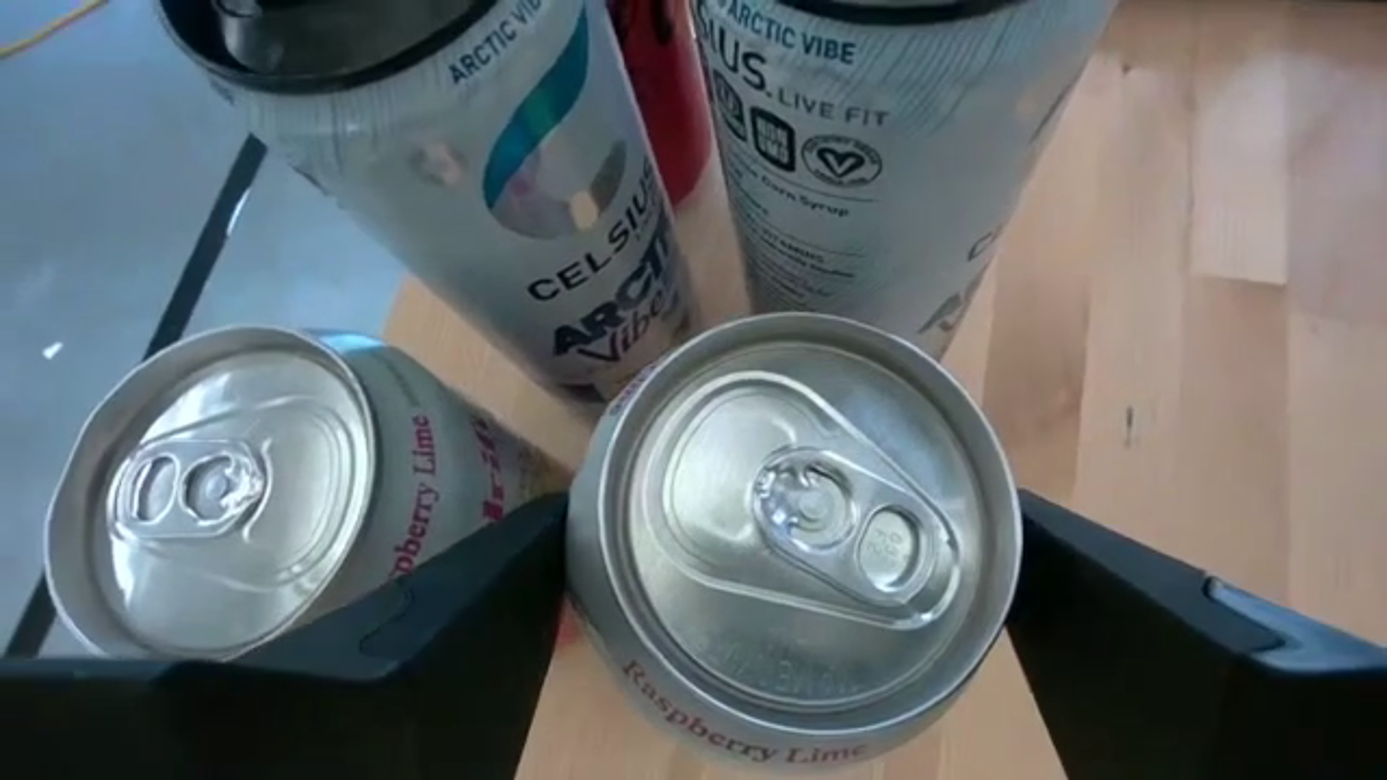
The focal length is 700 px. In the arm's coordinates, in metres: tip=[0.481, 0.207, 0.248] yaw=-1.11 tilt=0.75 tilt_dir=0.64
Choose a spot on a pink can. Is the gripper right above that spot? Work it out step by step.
Pink can: at (792, 521)
Where the gripper would land: (764, 519)
Gap right in the image ≈ 0.004 m
Gap up in the image ≈ -0.004 m
Image right, in the arm's axes = (cos(yaw), sin(yaw)) = (cos(-1.11), sin(-1.11)) = (0.445, -0.896)
Image up, in the arm's axes = (-sin(yaw), cos(yaw)) = (0.896, 0.445)
Move = gap right × image right + gap up × image up = 0.004 × (0.445, -0.896) + (-0.004) × (0.896, 0.445) = (-0.002, -0.005) m
Goal = tip + move = (0.481, 0.207) + (-0.002, -0.005) = (0.479, 0.202) m
Distance to move = √((-0.002)² + (-0.005)²) = 0.005 m
Lined up (within 0.02 m)? 0.005 < 0.02, so yes
